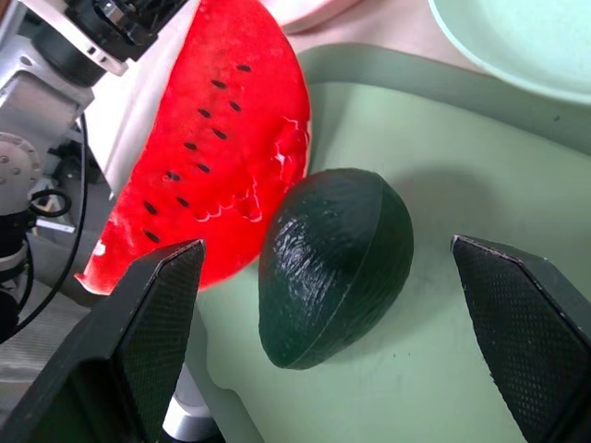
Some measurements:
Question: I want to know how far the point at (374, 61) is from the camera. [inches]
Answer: 7.4

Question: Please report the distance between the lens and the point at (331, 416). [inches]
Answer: 6.2

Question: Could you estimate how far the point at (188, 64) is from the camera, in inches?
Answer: 6.4

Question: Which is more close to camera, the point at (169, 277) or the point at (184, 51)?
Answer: point at (169, 277)

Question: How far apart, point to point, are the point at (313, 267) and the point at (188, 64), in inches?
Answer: 4.3

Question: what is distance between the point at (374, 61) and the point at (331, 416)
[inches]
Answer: 6.8

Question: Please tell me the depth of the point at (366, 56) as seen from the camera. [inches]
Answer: 7.5

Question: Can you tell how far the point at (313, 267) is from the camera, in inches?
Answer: 4.7

